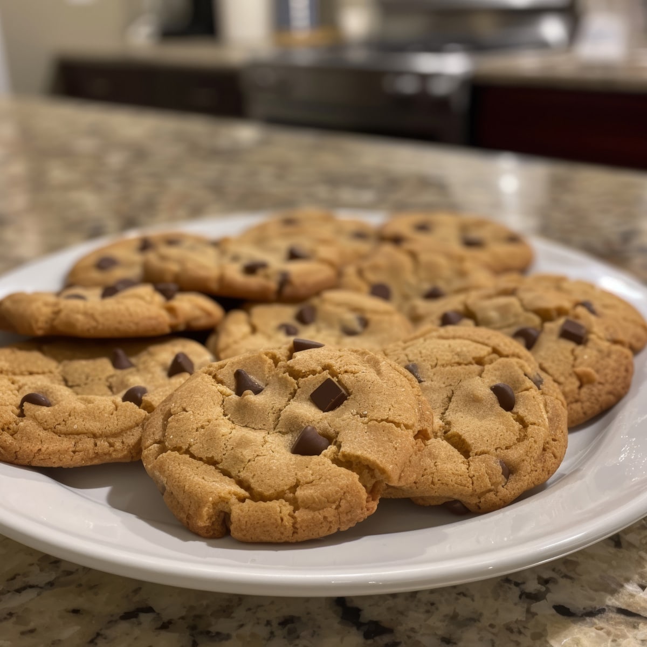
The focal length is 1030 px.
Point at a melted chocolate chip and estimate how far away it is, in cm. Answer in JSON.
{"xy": [329, 395], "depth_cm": 28.5}
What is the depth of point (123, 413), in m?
0.306
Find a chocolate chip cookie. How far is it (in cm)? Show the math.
Pixel: (285, 441)
Endpoints: (148, 470), (429, 410)
Size in pixels = sqrt((429 - 148)**2 + (470 - 410)**2) = 287 px
Actual size ~ 7.8 cm
Distance from the camera = focal length * actual size / size in pixels = 1030 * 7.8 / 287 = 28.0 cm
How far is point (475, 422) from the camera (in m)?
0.293
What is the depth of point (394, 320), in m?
0.368
